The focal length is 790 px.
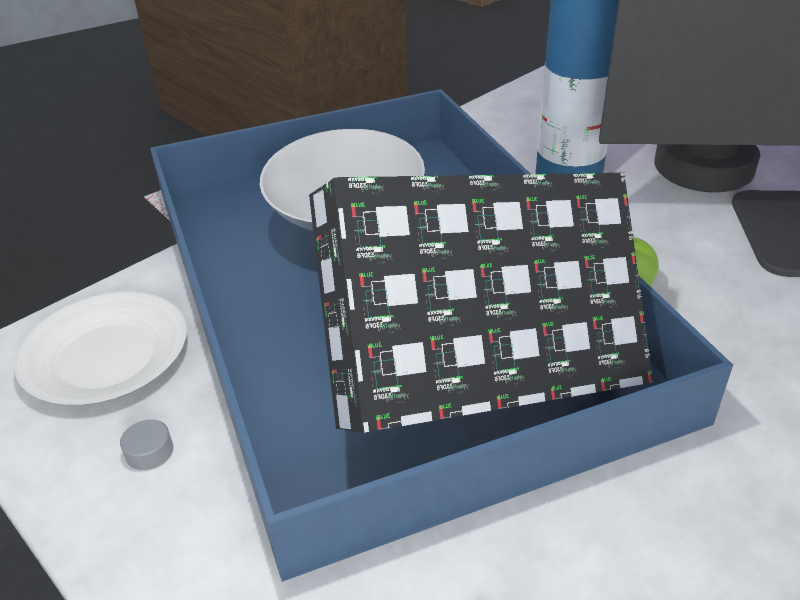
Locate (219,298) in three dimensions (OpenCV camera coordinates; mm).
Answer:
(-198, -2, 863)

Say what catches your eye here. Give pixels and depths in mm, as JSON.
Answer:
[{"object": "plate", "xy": [100, 348], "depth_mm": 806}]

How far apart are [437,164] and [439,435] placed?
0.484 metres

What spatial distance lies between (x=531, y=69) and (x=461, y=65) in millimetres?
260

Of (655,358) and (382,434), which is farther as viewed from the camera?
(655,358)

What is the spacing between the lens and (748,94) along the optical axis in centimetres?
82.2

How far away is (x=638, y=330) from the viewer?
2.276ft

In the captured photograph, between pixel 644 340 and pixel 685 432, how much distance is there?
3.50 inches

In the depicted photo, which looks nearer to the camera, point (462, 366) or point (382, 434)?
point (462, 366)

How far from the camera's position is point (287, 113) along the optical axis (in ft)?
7.024

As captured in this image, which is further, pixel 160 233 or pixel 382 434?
pixel 160 233

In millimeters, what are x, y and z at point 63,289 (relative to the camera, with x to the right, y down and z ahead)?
(-834, -26, 1948)

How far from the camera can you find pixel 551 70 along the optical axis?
3.072 feet

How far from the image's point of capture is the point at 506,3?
3.440 meters

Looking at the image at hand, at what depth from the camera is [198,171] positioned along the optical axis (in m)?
1.024

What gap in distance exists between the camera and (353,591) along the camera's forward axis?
59.1cm

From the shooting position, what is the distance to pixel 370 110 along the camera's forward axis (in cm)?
106.6

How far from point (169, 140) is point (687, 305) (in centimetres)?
207.2
